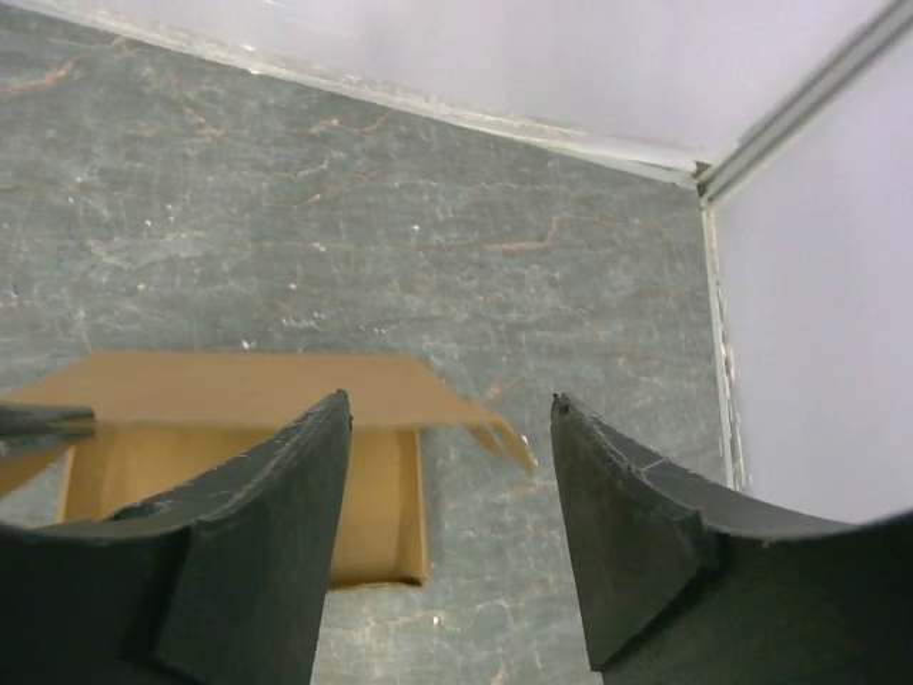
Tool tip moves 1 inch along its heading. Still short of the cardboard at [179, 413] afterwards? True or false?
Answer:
true
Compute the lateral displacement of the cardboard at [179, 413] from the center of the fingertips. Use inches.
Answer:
It comes to 5 inches to the left.
